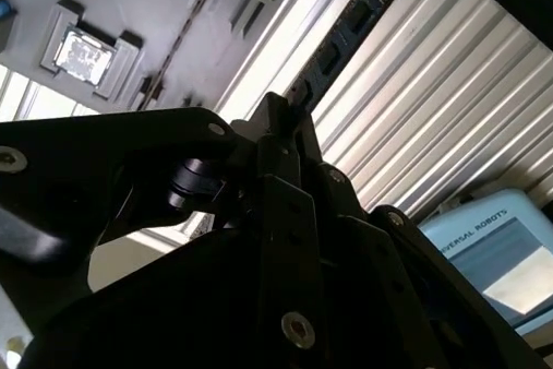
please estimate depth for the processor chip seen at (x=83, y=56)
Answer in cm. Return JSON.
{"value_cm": 31.7}
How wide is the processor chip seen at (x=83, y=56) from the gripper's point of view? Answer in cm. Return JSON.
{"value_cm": 3.7}
